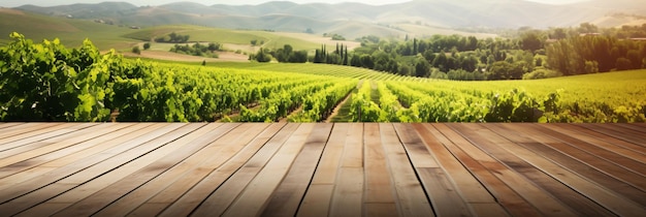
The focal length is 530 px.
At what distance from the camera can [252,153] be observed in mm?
2617

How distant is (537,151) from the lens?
2.72 m

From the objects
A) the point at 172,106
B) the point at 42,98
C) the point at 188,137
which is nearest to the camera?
the point at 188,137

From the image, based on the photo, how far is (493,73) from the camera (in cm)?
4547

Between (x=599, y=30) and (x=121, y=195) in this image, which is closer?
(x=121, y=195)

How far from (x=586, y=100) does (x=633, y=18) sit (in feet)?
15.4

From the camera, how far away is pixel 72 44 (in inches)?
1099

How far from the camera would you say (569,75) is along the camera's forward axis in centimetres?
3039

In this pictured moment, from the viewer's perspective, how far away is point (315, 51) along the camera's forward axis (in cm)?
6481

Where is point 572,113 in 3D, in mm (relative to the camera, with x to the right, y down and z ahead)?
(9178, 171, 19484)

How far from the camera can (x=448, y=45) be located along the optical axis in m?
66.1

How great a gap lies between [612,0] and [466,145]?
30.1m

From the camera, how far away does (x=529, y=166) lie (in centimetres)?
227

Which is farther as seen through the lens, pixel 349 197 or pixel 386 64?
pixel 386 64

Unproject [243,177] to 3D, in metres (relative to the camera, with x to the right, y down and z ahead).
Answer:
(-0.31, 0.26, 2.04)

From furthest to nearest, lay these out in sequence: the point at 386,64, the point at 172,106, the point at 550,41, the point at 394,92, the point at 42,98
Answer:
the point at 386,64
the point at 550,41
the point at 394,92
the point at 172,106
the point at 42,98

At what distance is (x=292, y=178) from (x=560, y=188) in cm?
96

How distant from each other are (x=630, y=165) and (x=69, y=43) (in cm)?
2930

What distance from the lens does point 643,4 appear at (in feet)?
74.8

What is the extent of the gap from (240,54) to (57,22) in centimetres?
2237

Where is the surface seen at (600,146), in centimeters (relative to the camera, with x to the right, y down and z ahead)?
(152, 21, 290)

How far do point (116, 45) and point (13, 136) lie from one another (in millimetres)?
29694
